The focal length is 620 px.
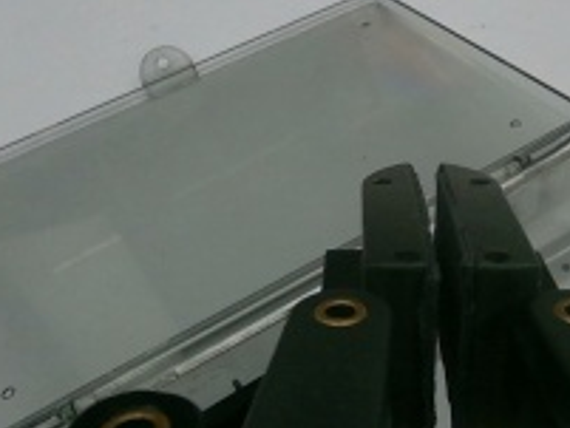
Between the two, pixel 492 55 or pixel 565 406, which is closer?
pixel 565 406

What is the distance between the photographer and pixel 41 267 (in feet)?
0.705

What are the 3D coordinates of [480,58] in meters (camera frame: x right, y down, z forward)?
(0.079, -0.063, 0.241)

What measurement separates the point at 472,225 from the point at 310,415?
4.3 cm

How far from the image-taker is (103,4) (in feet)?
0.929

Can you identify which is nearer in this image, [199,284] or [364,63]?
[199,284]

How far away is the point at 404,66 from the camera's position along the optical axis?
0.799 feet

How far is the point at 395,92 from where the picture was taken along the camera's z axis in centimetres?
23.7

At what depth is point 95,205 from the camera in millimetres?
225

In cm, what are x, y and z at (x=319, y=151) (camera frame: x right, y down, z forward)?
(1.3, -2.3, 22.7)

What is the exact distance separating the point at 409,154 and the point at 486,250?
14.1cm

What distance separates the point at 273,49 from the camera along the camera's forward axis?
10.02 inches

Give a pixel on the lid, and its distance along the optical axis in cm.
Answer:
(211, 191), 22.2 cm

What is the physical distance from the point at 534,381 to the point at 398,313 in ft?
0.068

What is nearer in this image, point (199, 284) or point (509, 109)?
point (199, 284)

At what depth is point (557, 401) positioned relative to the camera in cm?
6.5

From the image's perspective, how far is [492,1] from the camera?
0.258 m

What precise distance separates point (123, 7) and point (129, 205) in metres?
0.104
